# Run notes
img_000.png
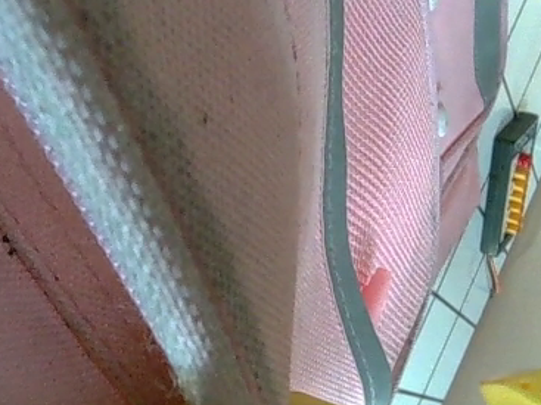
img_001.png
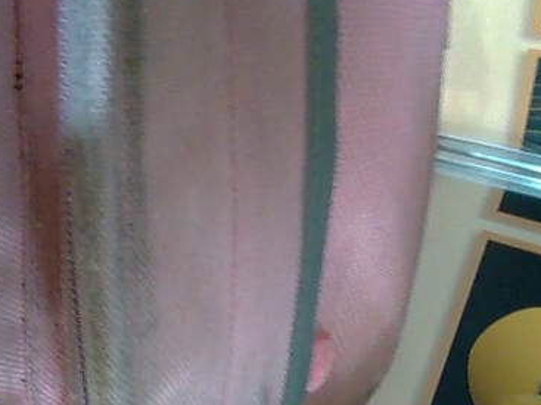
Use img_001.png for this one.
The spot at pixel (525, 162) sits 32 inches from the camera.
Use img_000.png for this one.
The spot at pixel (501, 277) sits 31 inches from the camera.
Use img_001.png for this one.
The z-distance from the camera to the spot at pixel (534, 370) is 29 inches.
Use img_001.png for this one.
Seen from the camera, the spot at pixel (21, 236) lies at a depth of 4 inches.
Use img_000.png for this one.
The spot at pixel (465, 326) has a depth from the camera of 27 inches.
